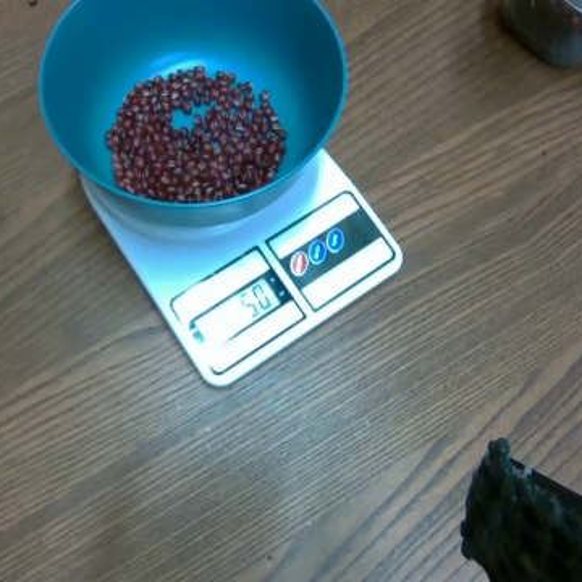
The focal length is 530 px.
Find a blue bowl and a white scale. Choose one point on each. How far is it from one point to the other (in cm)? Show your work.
Blue bowl: at (123, 41), depth ≈ 32.7 cm
White scale: at (249, 280), depth ≈ 33.1 cm
Difference across the image ≈ 16.9 cm
Depth difference = 33.1 − 32.7 = 0.4 cm
Distance = √(difference across the image² + depth difference²) = √(16.9² + 0.4²) = 16.9 cm
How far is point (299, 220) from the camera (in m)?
0.341
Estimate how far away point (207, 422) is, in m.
0.323
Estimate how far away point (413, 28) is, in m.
0.416
